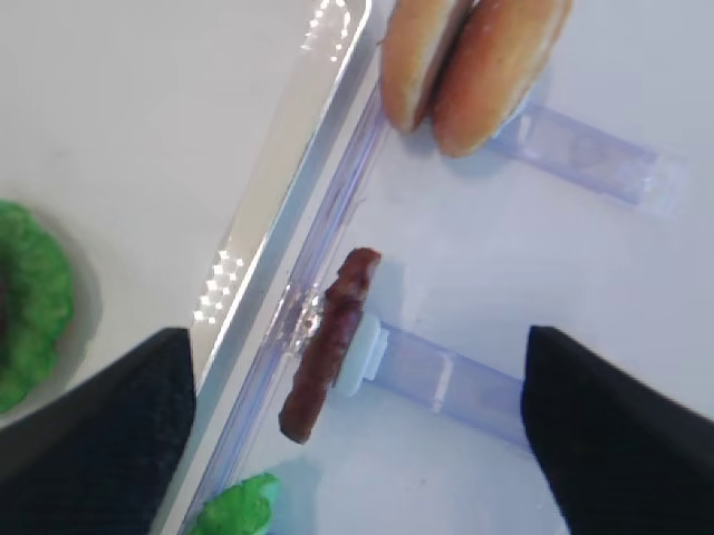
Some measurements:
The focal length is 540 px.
Query: Estimate the depth separation of the spot at pixel column 80, row 177 relative to the spot at pixel column 427, row 17.
a. 45 millimetres
b. 12 millimetres
c. 23 millimetres
d. 87 millimetres
Result: d.
Query: Is the distance from the camera to the spot at pixel column 635, row 490 greater than the distance to the spot at pixel column 239, row 178?
a. No
b. Yes
Result: a.
Query: Between the spot at pixel column 122, row 514 and the spot at pixel column 662, row 224, which is further from where the shot was taken?
a. the spot at pixel column 122, row 514
b. the spot at pixel column 662, row 224
Result: b.
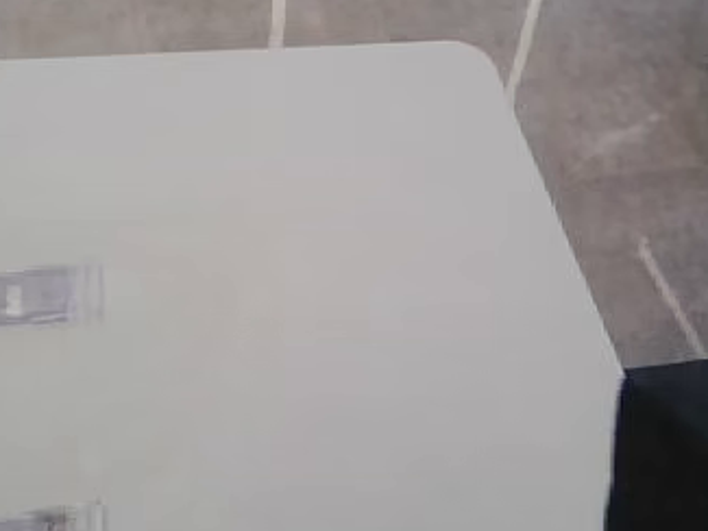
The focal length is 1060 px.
Query: Is the distance from the camera to the spot at pixel column 700, row 70 greater than the distance to the spot at pixel column 120, row 72?
a. Yes
b. No
Result: a.
Query: Between the spot at pixel column 116, row 94 and the spot at pixel column 147, row 48, which is further from where the shot was taken?
a. the spot at pixel column 147, row 48
b. the spot at pixel column 116, row 94
Result: a.
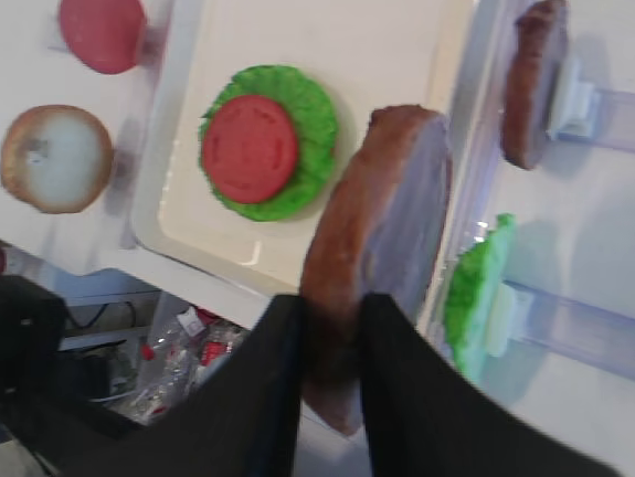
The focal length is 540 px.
Query: Is the distance from the camera to the spot at pixel column 177, row 232 greater than the distance to the spot at pixel column 463, row 92?
a. Yes
b. No
Result: a.
Query: Between the spot at pixel column 245, row 252 and the spot at pixel column 561, row 281, which is further from where the shot was taken?
a. the spot at pixel column 561, row 281
b. the spot at pixel column 245, row 252
Result: b.
